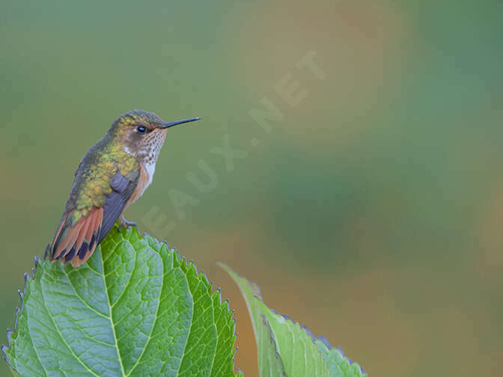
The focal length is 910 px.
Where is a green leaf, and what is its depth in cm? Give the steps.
Location: (121, 316)
Edge pixels: (18, 318), (231, 313)
Span in pixels = √((231 − 18)² + (318 − 313)²) = 213 px
Actual span ≈ 6.3 cm
Depth = focal length × actual span / span in pixels = 910 × 6.3 / 213 = 26.9 cm
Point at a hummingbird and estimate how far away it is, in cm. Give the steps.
Location: (109, 183)
Edge pixels: (54, 261), (154, 114)
Span in pixels = √((154 − 54)² + (261 − 114)²) = 178 px
Actual span ≈ 6.7 cm
Depth = focal length × actual span / span in pixels = 910 × 6.7 / 178 = 34.3 cm
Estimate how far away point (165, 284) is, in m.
0.272
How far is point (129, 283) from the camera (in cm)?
27.7
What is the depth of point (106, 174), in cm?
34.4
